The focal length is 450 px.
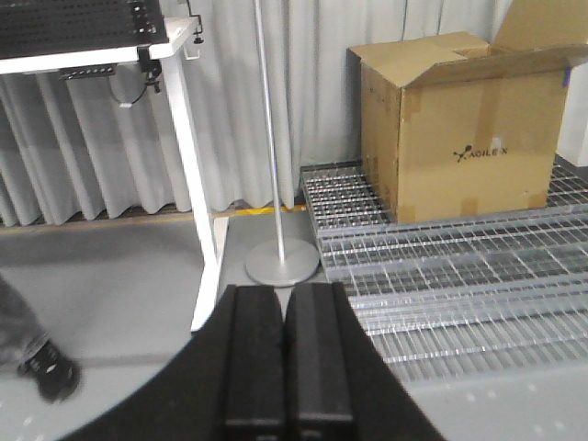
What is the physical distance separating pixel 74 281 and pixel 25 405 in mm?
527

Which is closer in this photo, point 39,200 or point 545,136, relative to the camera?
point 545,136

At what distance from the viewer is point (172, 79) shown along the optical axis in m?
1.298

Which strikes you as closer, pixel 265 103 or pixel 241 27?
pixel 265 103

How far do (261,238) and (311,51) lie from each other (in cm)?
77.5

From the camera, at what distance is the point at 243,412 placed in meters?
0.079

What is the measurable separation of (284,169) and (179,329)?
2.612 ft

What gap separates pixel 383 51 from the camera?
5.427ft

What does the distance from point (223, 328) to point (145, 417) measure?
0.103 ft

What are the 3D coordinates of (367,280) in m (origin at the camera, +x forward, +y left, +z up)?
(1.346, -0.247, -0.239)

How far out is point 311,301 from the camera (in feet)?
0.372

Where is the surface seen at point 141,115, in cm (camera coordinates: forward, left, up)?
(182.4, 56.9, 34.1)

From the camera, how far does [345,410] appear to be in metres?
0.077

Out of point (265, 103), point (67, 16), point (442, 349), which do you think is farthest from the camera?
point (265, 103)

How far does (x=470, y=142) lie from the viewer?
132.7cm

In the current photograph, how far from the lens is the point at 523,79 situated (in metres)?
1.254

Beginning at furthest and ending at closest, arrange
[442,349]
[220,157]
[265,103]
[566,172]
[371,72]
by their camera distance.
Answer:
1. [220,157]
2. [566,172]
3. [371,72]
4. [265,103]
5. [442,349]

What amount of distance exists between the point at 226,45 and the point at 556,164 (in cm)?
132.3

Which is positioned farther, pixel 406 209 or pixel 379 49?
pixel 379 49

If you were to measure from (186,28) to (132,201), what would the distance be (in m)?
0.997

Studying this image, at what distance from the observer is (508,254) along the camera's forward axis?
1.368m

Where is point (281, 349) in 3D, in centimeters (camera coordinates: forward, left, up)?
(9.7, 0.0, -3.2)

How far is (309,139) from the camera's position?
6.609ft
